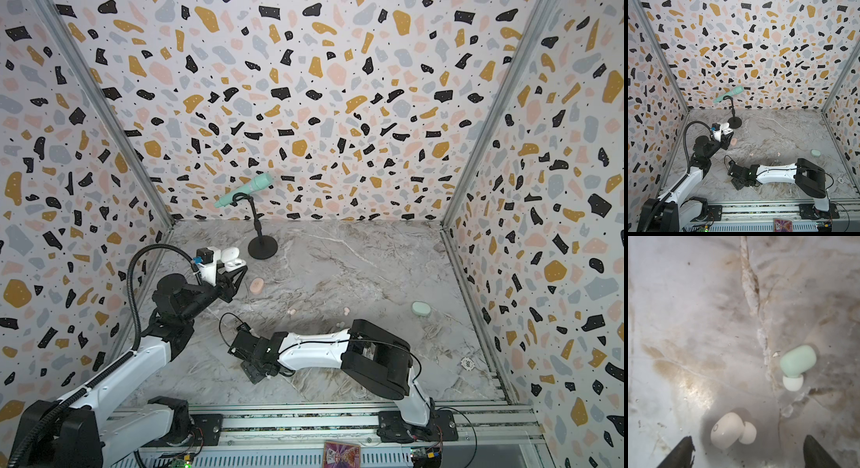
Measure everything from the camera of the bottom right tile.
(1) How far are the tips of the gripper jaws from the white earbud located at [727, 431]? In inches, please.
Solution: Around 0.6 inches.
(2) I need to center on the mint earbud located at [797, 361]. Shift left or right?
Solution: Right.
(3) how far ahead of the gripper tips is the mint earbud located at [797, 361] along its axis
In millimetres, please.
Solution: Around 18 millimetres.
